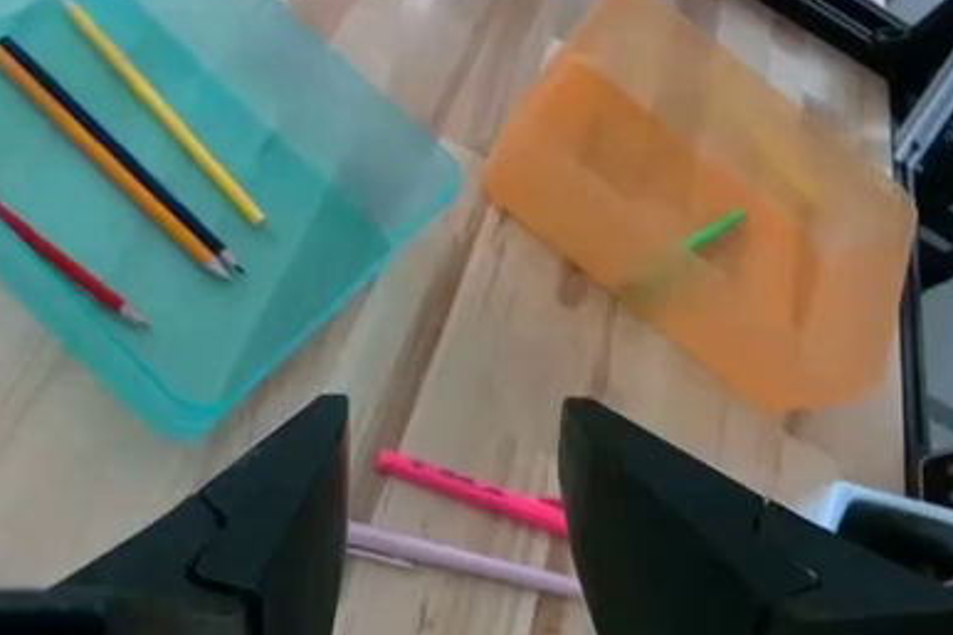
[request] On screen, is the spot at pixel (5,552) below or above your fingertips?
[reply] below
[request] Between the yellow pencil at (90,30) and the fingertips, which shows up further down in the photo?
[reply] the fingertips
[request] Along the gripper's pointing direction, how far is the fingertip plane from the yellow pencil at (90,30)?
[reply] 357 millimeters
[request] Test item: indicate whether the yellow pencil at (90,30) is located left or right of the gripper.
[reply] left
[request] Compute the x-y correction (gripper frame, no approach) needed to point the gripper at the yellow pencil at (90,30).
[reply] left by 177 millimeters / up by 44 millimeters
